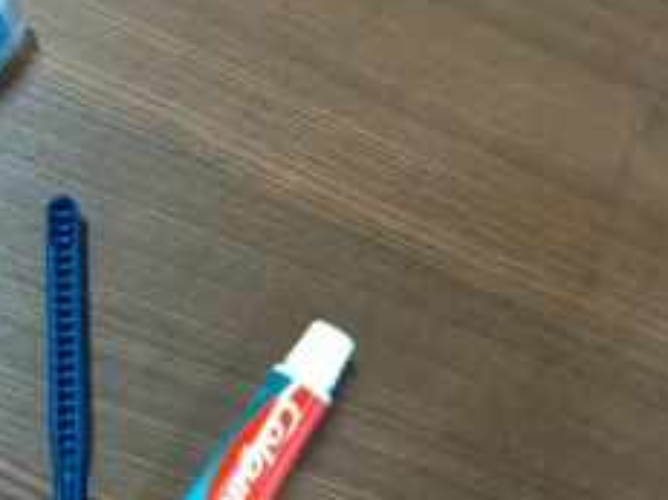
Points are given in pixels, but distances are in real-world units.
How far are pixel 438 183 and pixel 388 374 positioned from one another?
0.074m

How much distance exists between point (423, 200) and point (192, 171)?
84 millimetres

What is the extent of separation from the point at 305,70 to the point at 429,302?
0.316 feet

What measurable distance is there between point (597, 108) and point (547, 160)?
3.3 cm

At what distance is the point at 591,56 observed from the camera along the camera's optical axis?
0.380m

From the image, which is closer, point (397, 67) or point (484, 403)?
point (484, 403)

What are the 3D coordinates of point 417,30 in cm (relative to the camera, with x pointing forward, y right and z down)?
(36.4, 3.1, -8.4)

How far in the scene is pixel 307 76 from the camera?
34.8cm

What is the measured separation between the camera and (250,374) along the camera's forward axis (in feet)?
1.025

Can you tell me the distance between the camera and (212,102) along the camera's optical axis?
0.335 metres

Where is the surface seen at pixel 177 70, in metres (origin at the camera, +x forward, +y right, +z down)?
(0.335, -0.057, -0.064)

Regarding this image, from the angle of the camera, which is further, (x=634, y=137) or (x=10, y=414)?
(x=634, y=137)

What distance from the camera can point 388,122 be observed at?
350 mm

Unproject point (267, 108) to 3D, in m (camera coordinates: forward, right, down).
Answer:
(0.340, -0.025, -0.051)

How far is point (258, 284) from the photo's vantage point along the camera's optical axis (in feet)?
1.055

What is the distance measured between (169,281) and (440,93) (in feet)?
0.415

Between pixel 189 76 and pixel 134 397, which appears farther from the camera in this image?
pixel 189 76

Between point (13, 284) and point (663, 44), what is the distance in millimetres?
271

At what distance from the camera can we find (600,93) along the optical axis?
0.377m

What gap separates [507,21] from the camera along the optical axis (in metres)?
0.375

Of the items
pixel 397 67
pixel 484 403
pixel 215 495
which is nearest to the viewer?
pixel 215 495

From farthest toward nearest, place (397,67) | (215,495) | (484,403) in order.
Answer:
(397,67) > (484,403) > (215,495)

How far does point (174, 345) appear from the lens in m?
0.309
